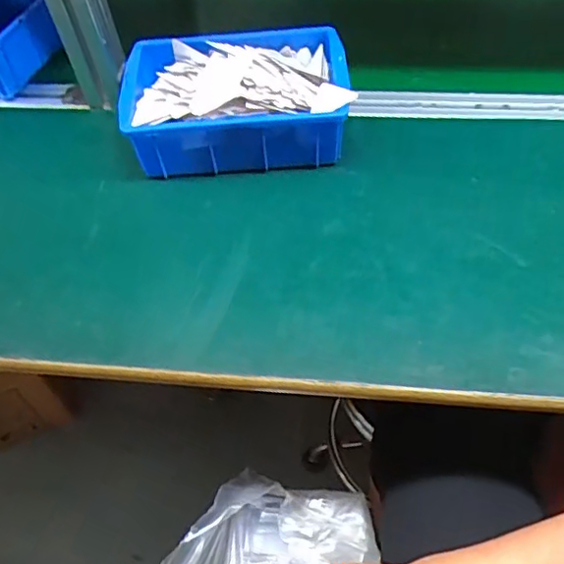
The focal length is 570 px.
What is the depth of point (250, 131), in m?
0.514
